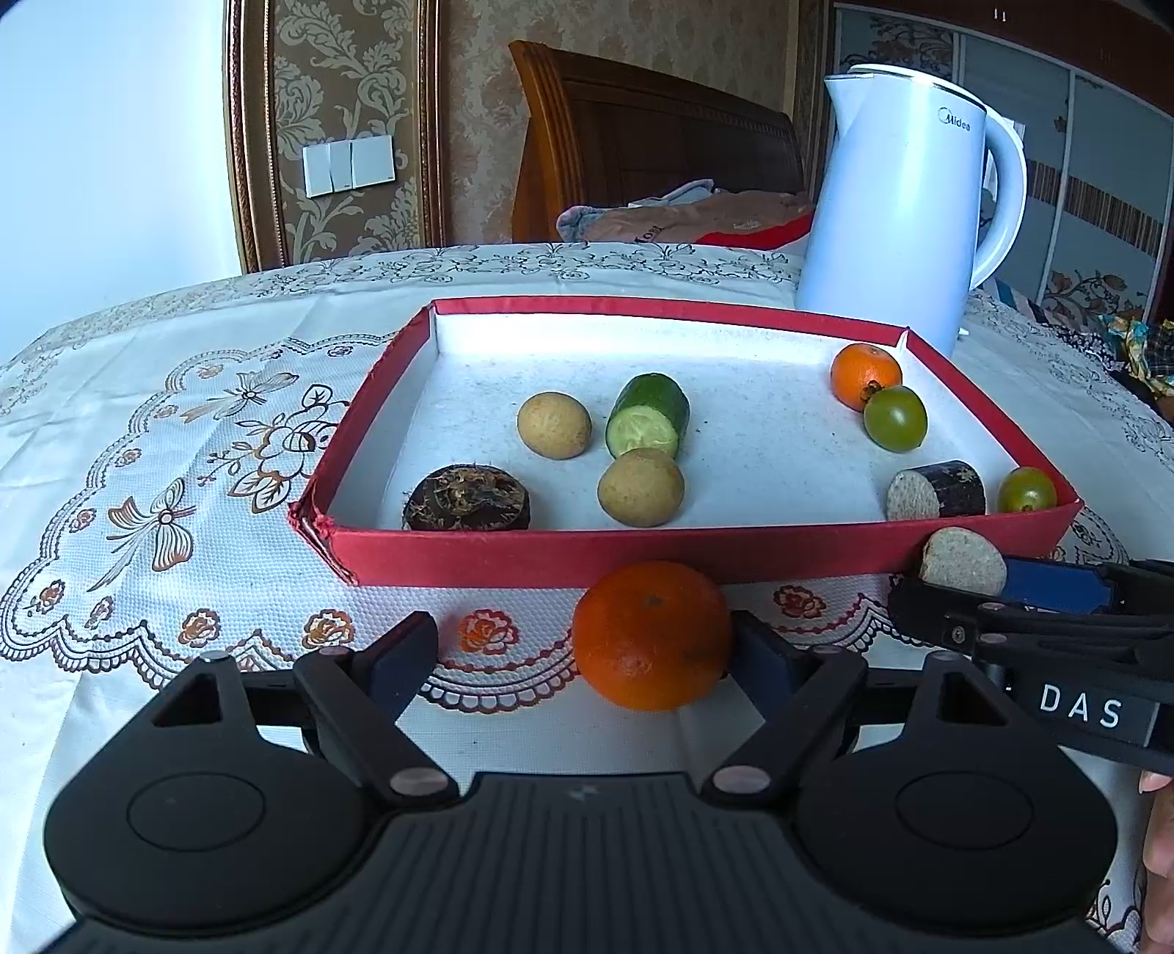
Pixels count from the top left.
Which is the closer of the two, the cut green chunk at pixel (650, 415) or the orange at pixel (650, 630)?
The nearer one is the orange.
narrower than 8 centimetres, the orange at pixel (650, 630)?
yes
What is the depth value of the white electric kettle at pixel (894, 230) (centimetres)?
Close to 32.7 centimetres.
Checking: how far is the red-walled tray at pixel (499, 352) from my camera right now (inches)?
Roughly 12.4 inches from the viewpoint.
